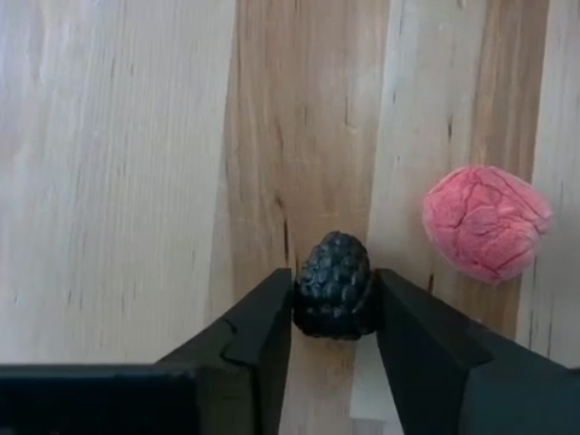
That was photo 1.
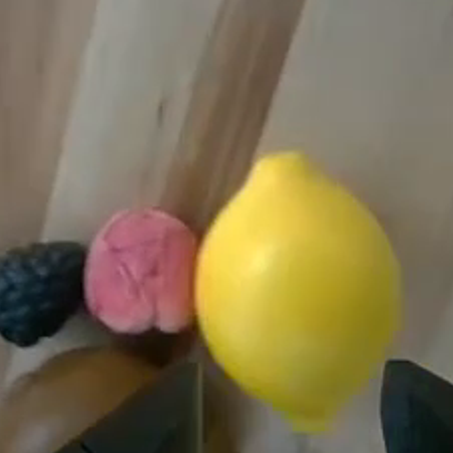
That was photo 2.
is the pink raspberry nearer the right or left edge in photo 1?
right

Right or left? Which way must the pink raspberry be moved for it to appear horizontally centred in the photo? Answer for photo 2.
right

